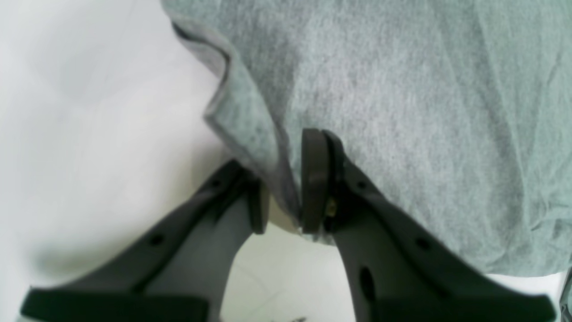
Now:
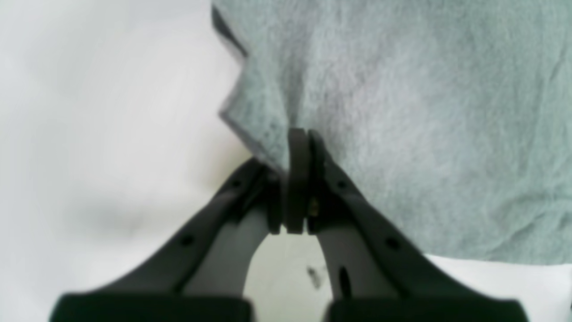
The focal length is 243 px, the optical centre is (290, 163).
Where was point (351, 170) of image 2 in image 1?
hidden
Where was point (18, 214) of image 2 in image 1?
out of view
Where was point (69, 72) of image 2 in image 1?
out of view
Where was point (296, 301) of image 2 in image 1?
out of view
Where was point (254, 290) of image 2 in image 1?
out of view
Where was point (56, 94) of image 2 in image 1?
out of view
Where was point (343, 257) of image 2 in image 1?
on the gripper
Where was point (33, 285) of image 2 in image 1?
out of view
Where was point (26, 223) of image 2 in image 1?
out of view
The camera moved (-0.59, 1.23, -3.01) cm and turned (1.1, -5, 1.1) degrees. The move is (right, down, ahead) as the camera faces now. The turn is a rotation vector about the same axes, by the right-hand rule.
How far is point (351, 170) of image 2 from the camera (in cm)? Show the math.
In image 1: hidden, so can't triangulate
Estimated depth: about 15.1 cm
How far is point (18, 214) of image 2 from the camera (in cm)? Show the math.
In image 1: out of view, so can't triangulate
Estimated depth: about 11.4 cm
